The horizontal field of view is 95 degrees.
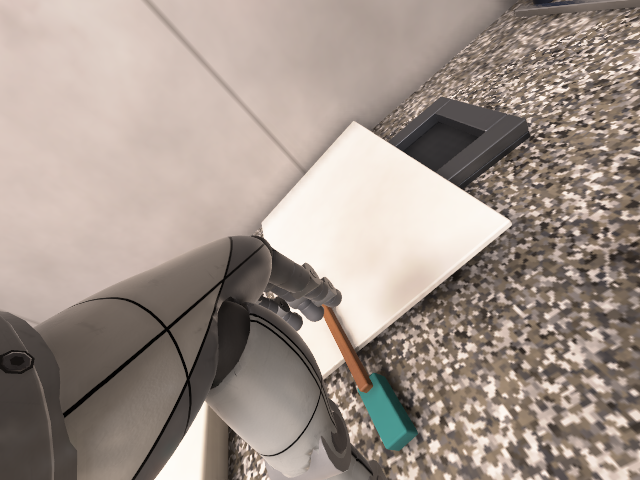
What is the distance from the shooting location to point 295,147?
0.519 m

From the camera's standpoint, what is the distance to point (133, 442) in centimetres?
5.0

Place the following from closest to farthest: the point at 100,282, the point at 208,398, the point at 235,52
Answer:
the point at 208,398 < the point at 235,52 < the point at 100,282

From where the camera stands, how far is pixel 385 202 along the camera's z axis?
34.4 centimetres

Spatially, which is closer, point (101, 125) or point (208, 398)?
point (208, 398)

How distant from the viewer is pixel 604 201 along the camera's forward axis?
229mm

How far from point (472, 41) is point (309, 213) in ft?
1.323

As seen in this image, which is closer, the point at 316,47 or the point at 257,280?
the point at 257,280

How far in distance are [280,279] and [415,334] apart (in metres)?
0.164

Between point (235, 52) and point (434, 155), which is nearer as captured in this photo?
point (434, 155)

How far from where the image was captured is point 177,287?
0.075m

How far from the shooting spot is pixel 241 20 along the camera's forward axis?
0.404 metres

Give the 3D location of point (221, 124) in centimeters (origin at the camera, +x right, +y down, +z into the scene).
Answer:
(-15.8, -18.6, 46.9)

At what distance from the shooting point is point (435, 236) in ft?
0.885

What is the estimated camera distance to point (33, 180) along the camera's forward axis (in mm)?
447

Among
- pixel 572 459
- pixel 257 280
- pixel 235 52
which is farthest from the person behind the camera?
pixel 235 52

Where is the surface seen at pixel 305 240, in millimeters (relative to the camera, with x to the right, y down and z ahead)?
(-21, 1, 429)

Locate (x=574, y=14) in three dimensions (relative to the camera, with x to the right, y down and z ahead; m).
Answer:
(0.327, -0.290, 0.375)

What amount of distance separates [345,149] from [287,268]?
371mm

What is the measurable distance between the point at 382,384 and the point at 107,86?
51.0 cm

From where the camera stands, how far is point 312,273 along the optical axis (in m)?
0.181

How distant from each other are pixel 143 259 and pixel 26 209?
0.600 feet

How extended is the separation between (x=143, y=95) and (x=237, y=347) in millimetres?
479
